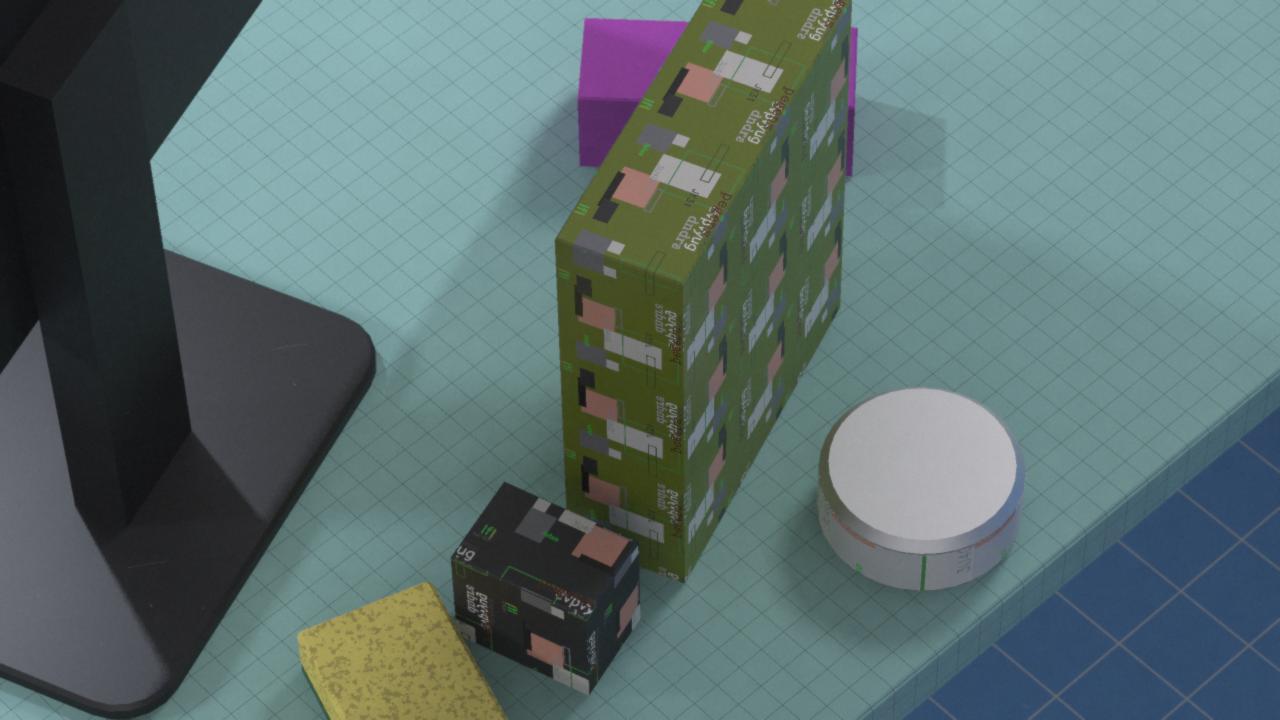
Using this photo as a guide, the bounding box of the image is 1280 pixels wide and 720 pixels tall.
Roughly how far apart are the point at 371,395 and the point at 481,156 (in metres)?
0.139

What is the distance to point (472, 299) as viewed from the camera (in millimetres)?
1922

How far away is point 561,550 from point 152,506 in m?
0.187

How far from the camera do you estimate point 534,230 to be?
1.945 m

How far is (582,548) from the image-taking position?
1.772 m

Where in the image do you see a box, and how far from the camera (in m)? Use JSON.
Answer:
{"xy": [703, 271], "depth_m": 1.692}

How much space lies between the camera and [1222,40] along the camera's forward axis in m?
2.008

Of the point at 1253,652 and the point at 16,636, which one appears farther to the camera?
the point at 1253,652

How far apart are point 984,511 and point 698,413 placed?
0.439 ft

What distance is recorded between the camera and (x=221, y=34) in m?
1.822

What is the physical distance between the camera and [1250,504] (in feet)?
9.635

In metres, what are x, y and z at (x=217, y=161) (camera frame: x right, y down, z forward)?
(-0.187, -0.088, 1.971)

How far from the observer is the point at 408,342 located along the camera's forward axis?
1.908 metres

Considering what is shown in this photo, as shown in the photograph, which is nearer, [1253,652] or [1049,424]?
[1049,424]

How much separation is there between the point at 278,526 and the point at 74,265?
0.188 meters

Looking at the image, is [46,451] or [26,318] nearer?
[26,318]

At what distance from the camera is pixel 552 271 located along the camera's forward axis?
193.1 cm

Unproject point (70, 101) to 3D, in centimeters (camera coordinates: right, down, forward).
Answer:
(-21.0, -9.5, 164.0)
